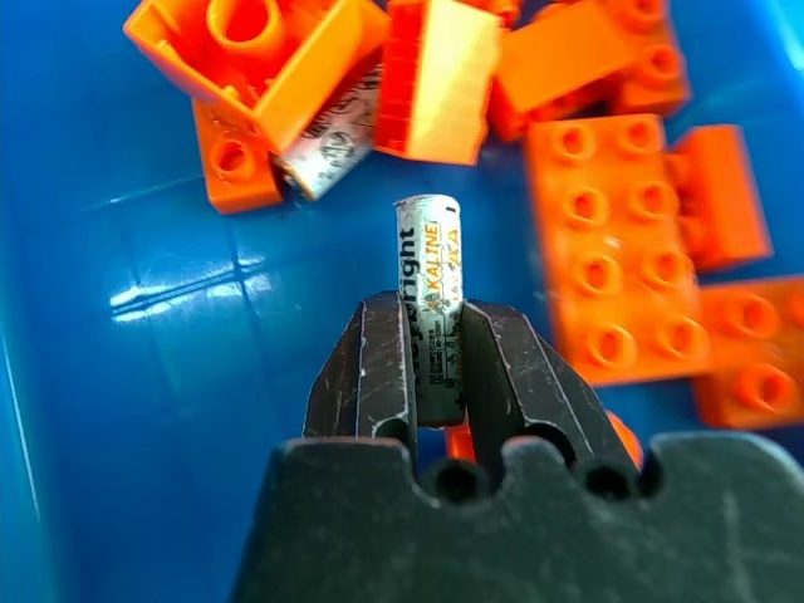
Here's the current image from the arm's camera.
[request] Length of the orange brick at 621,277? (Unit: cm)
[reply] 5.8 centimeters
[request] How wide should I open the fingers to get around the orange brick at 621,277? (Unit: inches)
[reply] 1.2 inches
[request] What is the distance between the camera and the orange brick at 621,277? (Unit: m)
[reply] 0.103 meters
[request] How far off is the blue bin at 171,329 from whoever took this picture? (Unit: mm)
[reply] 114 millimeters
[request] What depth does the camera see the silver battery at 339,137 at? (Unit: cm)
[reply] 11.0 centimeters
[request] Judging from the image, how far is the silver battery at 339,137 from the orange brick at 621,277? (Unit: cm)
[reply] 6.8 centimeters
